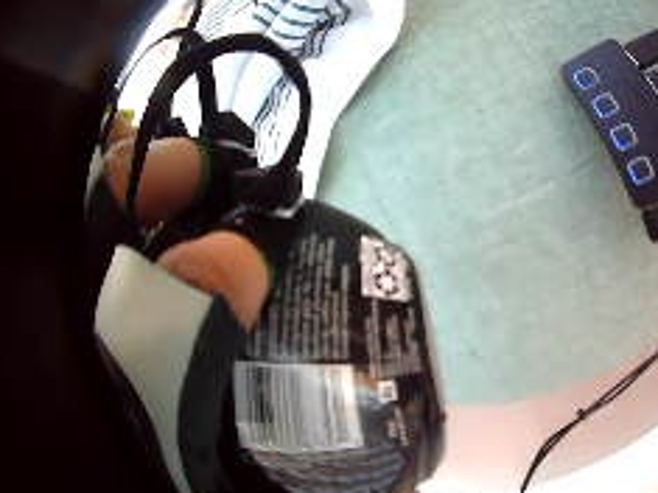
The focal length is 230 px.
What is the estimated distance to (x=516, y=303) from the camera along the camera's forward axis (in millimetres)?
115

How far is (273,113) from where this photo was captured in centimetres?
19.1

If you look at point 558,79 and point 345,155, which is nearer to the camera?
point 558,79

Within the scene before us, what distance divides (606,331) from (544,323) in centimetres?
5.8

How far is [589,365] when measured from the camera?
8.6cm

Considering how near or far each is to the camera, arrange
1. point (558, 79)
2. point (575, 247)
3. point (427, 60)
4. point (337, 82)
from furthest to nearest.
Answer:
point (337, 82), point (427, 60), point (575, 247), point (558, 79)

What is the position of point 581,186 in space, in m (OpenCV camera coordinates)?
(0.131, -0.033, 0.066)

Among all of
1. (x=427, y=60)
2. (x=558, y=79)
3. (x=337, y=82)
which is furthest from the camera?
(x=337, y=82)

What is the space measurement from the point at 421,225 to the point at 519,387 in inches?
7.36

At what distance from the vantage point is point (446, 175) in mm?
118

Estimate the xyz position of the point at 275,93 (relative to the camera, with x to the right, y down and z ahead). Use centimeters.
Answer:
(-6.4, -12.8, 18.3)

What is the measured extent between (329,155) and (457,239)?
4.41 inches

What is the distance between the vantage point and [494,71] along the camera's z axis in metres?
0.079

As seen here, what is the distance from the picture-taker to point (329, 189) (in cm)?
17.7

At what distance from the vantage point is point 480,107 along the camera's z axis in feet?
0.303

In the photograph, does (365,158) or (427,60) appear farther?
(365,158)

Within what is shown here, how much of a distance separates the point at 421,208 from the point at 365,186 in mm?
43

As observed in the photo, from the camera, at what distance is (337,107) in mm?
145

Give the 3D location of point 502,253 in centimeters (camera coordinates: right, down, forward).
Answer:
(10.3, 0.6, 11.1)

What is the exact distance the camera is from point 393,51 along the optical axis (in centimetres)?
11.4

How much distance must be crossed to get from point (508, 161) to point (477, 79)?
5.4 cm

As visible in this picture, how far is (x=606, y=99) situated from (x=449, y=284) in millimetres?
151
